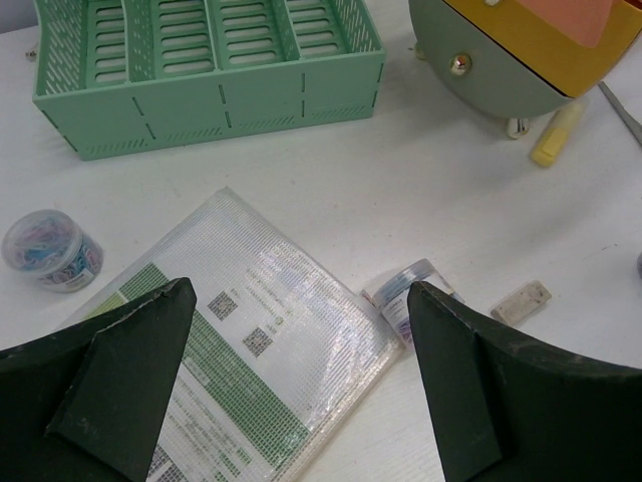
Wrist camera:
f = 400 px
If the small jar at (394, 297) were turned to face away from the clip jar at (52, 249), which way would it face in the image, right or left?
Right.
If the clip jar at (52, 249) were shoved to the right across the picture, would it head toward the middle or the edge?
The middle.
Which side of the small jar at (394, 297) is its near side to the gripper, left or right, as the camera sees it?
Left.
